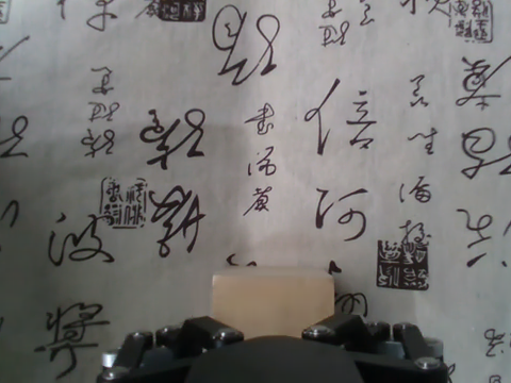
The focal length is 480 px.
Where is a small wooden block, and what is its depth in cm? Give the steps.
Pixel: (272, 301)
Endpoints: (212, 303), (333, 303)
Span in pixels = 333 - 212 = 121 px
Real span ~ 5.9 cm
Depth = focal length * real span / span in pixels = 480 * 5.9 / 121 = 23.4 cm
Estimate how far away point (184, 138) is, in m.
0.294
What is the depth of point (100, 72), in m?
0.298
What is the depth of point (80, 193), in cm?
29.0
